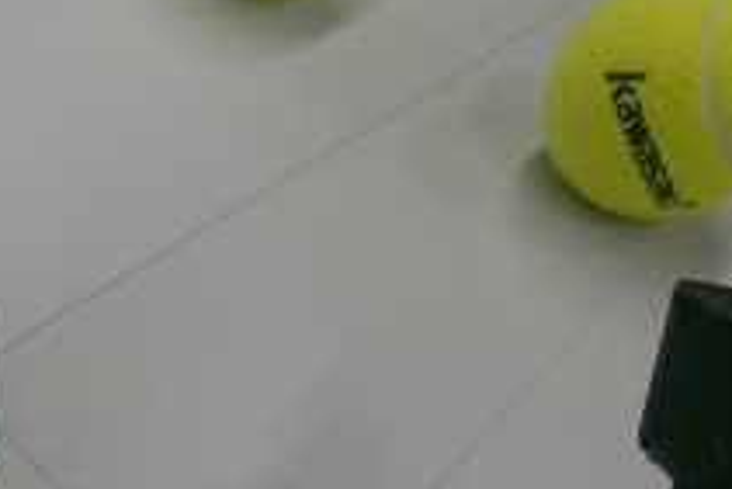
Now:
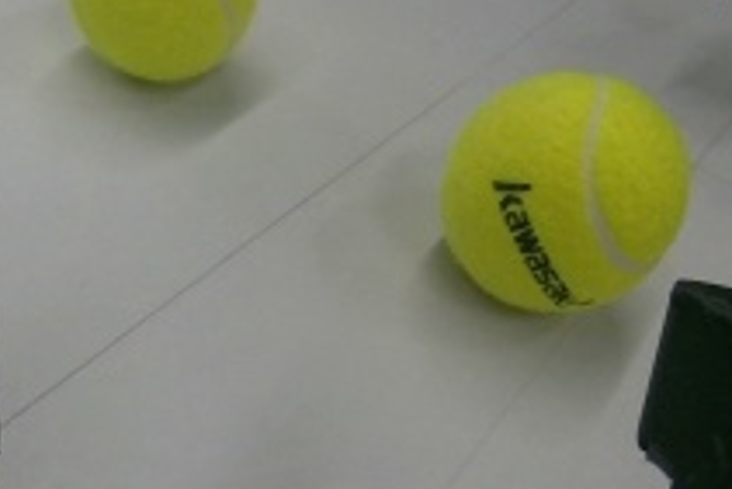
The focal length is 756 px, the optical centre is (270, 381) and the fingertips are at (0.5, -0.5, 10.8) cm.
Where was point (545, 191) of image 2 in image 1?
[660, 79]
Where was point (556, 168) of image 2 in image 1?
[674, 56]
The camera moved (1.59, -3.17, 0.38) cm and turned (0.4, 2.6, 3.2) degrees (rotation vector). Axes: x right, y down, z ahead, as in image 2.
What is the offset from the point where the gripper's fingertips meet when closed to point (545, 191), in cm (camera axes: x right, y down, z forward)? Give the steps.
Same point in image 1: (660, 79)
Lens distortion: small
With the camera's turn undone = (660, 79) rotated by (-0.4, -2.6, -3.2) degrees = (600, 72)
Disparity in y = 72 - 191 = -119 px
Pixels from centre = 72 - 381 = -309 px
Depth = (focal length * move down - pixels from centre * move ahead) / disparity = (756 * (-3.17) - (-309) * 0.38) / (-119) = (-2396.52 - (-117.42)) / (-119) = -2279.1 / (-119) = 19.2 cm
Right of the camera = (x - centre x) * depth / focal length = (545 - 270) * 19.2 / 756 = 7.0 cm
Down from the camera = (y - centre y) * depth / focal length = (191 - 381) * 19.2 / 756 = -4.8 cm
From the fingertips = (right, down, depth) - fingertips = (7.0, -4.8, 19.2) - (0.5, -0.5, 10.8) = (6.5, -4.3, 8.4) cm
Would closing now pinch that exact spot? no
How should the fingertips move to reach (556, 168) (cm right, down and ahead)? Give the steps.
Same point in image 1: (674, 56)
Lens distortion: small
With the camera's turn undone = (674, 56) rotated by (-0.4, -2.6, -3.2) degrees = (612, 49)
Disparity in y = 49 - 168 = -119 px
Pixels from centre = 49 - 381 = -332 px
Depth = (focal length * move down - pixels from centre * move ahead) / disparity = (756 * (-3.17) - (-332) * 0.38) / (-119) = (-2396.52 - (-126.16)) / (-119) = -2270.36 / (-119) = 19.1 cm
Right of the camera = (x - centre x) * depth / focal length = (556 - 270) * 19.1 / 756 = 7.2 cm
Down from the camera = (y - centre y) * depth / focal length = (168 - 381) * 19.1 / 756 = -5.4 cm
From the fingertips = (right, down, depth) - fingertips = (7.2, -5.4, 19.1) - (0.5, -0.5, 10.8) = (6.7, -4.9, 8.3) cm
Would closing now pinch that exact spot? no
